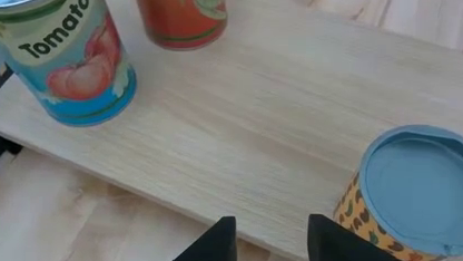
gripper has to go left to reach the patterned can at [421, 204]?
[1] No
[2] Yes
[1]
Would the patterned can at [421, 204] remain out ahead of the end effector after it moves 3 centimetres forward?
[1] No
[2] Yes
[2]
